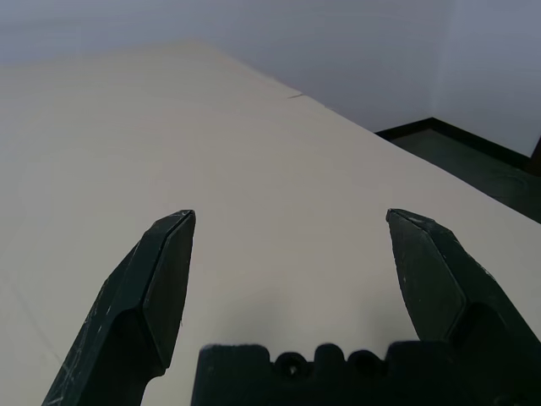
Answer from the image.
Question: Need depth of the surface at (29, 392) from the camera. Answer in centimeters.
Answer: Depth: 16.1 centimeters.

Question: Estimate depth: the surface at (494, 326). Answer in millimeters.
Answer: The camera is 73 millimeters from the surface at (494, 326).

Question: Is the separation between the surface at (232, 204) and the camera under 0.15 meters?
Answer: no

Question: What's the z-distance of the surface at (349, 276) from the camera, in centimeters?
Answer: Close to 21.1 centimeters.

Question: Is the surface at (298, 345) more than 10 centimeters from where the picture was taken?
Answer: yes

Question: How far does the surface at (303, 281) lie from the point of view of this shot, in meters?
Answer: 0.210 meters, roughly.

